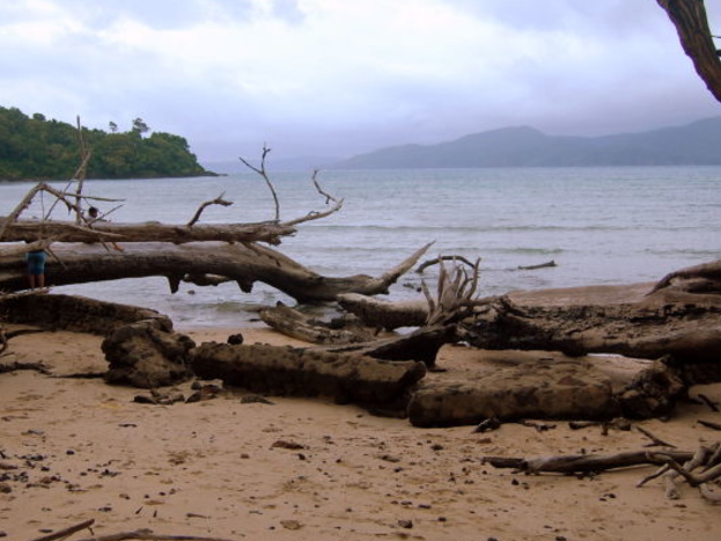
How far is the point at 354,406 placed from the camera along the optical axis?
6.38 metres

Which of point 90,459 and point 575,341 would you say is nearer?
point 90,459

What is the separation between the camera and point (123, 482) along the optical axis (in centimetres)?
405

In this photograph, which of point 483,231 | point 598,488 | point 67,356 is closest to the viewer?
point 598,488

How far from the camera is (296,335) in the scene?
10.1m

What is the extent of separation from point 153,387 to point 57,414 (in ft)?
3.76

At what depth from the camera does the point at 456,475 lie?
4545 millimetres

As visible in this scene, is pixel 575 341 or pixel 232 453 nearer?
pixel 232 453

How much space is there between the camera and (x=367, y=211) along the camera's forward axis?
39.4 m

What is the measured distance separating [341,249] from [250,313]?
399 inches

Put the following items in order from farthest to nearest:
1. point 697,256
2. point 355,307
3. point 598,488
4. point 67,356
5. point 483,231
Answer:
point 483,231, point 697,256, point 355,307, point 67,356, point 598,488

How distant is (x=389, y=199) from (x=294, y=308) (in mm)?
38459

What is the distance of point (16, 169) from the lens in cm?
4980

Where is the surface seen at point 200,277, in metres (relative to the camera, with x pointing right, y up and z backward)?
(-2.37, -0.10, -11.79)

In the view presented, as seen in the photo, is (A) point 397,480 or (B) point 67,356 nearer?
(A) point 397,480

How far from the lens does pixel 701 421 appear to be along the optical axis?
234 inches

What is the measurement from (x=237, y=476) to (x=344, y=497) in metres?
0.64

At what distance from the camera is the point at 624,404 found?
6.03 m

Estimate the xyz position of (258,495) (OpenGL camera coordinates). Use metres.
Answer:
(-0.51, -1.13, -3.99)

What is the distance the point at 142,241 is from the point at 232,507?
694 cm

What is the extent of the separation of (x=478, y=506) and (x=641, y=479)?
107cm

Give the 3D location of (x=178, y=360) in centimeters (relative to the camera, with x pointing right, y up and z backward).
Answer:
(-165, -82, -719)

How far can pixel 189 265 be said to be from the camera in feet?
37.7
